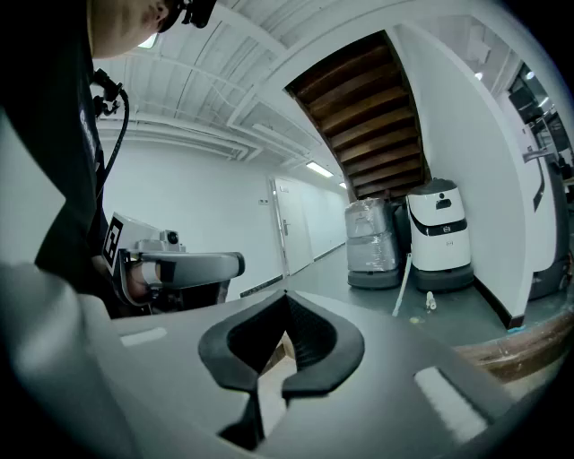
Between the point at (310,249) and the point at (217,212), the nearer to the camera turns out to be the point at (217,212).
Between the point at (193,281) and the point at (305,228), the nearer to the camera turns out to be the point at (193,281).
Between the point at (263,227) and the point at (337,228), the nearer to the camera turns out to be the point at (263,227).
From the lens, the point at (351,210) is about 1.56 meters away.
